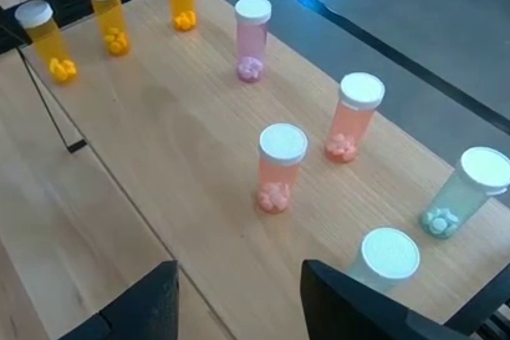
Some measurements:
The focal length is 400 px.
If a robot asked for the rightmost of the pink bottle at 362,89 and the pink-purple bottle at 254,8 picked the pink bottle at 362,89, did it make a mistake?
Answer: No.
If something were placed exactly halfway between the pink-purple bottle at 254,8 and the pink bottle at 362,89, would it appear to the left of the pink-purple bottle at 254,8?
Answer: No.
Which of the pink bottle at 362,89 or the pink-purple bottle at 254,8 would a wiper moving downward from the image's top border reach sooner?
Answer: The pink-purple bottle.
